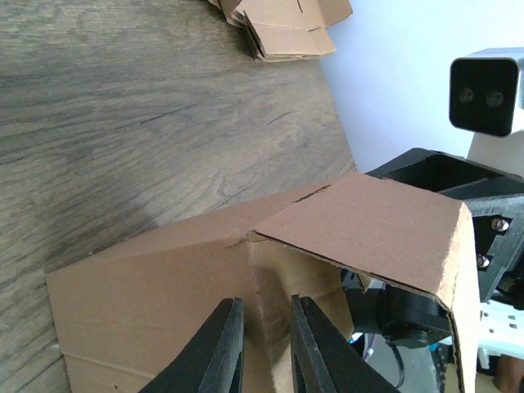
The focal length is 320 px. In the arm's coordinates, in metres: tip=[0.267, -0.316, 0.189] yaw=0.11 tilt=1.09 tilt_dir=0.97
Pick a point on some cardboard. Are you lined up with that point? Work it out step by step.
Cardboard: at (132, 303)
Spot straight below the gripper: (198, 313)
Error right in the picture ≈ -0.003 m
Error up in the picture ≈ 0.003 m
Picture right, in the arm's axes = (cos(yaw), sin(yaw)) = (cos(0.11), sin(0.11)) = (0.994, 0.110)
Picture up, in the arm's axes = (-sin(yaw), cos(yaw)) = (-0.110, 0.994)
Move = error right * picture right + error up * picture up = -0.003 * (0.994, 0.110) + 0.003 * (-0.110, 0.994) = (-0.003, 0.003) m
Goal = tip + move = (0.267, -0.316) + (-0.003, 0.003) = (0.264, -0.313) m
Length of the move = sqrt((-0.003)^2 + 0.003^2) = 0.004 m
Lined up (within 0.02 m)? 0.004 < 0.02, so yes
